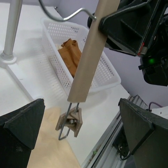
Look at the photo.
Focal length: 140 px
Relative to the gripper, how far over to the left or right is the metal-sprung clip at pixel <69, 123>? Give it in centimetres. Answer in JSON. Count right as positive.
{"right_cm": -1.6}
Could you estimate how far the metal-sprung clip at pixel <69, 123> is from the camera? Give it in centimetres. Answer in JSON.
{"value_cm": 17.7}
